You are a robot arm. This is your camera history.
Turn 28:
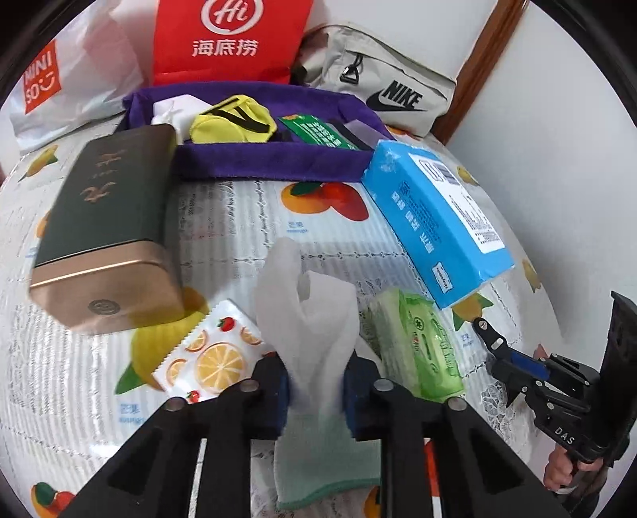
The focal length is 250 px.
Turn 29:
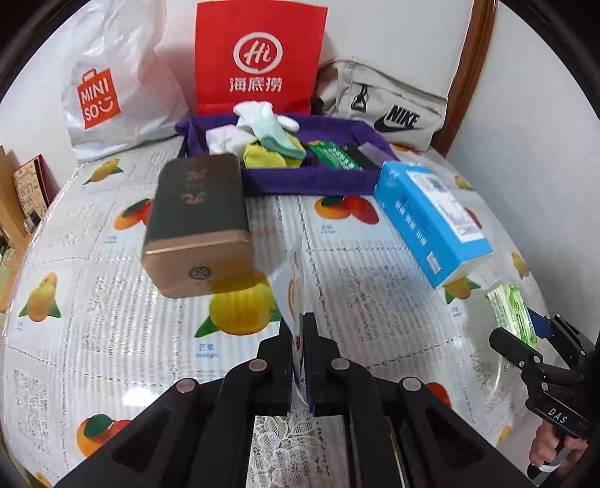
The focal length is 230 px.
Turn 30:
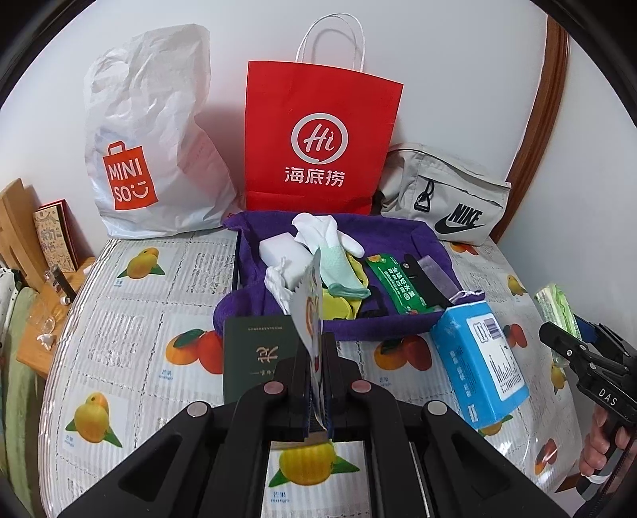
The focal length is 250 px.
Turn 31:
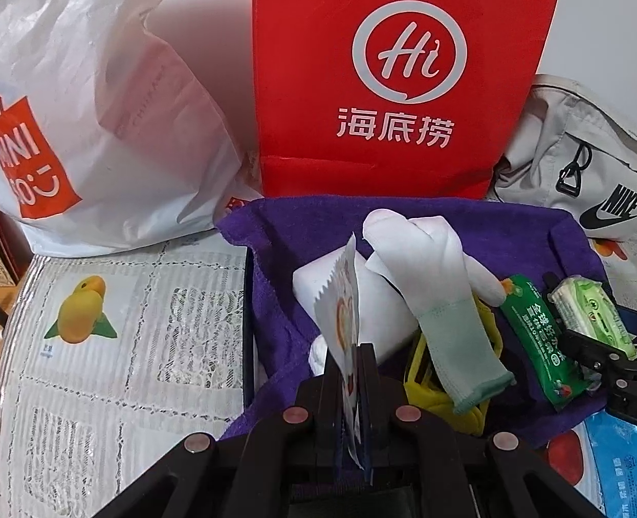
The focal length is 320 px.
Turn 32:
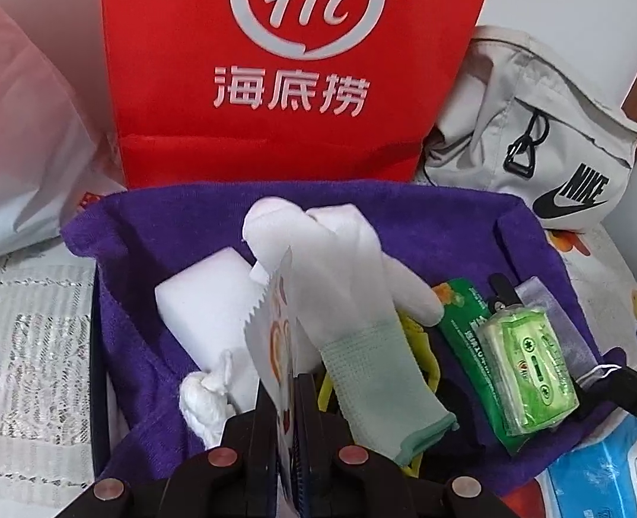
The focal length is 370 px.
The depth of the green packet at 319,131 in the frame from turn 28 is 267 millimetres.
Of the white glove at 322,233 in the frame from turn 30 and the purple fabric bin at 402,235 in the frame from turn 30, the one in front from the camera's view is the white glove.
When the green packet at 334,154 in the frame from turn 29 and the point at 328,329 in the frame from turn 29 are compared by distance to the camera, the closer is the point at 328,329 in the frame from turn 29.
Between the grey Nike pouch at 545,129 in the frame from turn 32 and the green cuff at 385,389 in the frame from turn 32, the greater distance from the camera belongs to the grey Nike pouch.
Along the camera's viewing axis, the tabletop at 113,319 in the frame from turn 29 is 149 millimetres out.
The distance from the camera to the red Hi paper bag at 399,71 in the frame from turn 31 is 196 millimetres.
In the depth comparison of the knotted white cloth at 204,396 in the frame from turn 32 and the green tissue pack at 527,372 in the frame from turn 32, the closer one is the knotted white cloth.
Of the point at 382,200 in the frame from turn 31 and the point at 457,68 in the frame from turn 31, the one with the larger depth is the point at 382,200 in the frame from turn 31.
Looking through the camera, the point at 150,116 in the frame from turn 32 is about 201 millimetres away.
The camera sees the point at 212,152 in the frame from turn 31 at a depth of 237 millimetres.
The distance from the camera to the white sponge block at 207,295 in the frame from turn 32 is 170 millimetres.
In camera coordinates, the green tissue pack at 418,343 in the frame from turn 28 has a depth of 131 millimetres.
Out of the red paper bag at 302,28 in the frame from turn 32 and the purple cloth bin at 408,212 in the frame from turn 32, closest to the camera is the red paper bag.
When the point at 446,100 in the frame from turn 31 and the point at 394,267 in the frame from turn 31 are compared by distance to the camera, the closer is the point at 394,267 in the frame from turn 31.
